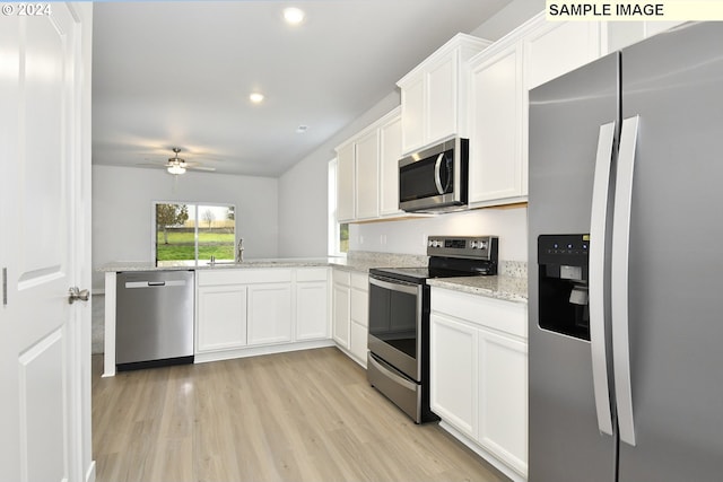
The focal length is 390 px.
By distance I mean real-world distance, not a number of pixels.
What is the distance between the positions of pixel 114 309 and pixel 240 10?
101 inches

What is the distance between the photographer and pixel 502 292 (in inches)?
68.9

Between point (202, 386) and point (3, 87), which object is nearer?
point (3, 87)

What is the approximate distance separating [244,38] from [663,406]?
3.10 metres

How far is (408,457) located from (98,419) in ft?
6.37

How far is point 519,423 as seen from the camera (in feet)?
5.57

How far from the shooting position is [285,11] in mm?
2479

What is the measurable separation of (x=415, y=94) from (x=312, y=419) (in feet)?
7.71

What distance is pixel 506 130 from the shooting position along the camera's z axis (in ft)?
6.89

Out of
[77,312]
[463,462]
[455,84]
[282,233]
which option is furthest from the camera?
[282,233]

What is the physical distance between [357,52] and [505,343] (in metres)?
2.42

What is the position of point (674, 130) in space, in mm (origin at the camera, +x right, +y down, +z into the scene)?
(850, -300, 1052)

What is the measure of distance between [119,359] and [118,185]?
571 centimetres

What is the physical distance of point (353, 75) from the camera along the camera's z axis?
346 cm

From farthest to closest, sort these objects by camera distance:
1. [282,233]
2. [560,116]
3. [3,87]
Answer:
[282,233] → [560,116] → [3,87]

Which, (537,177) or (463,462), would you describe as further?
(463,462)

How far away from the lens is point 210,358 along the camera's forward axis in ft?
12.0

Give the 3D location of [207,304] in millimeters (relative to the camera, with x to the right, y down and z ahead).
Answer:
(-1413, 580, 3553)

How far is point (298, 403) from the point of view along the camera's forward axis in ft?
8.91

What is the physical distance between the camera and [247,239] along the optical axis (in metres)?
8.84

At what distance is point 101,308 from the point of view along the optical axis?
20.9ft

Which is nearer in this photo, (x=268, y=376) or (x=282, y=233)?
(x=268, y=376)

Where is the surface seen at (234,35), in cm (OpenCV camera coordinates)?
(-91, -147, 278)
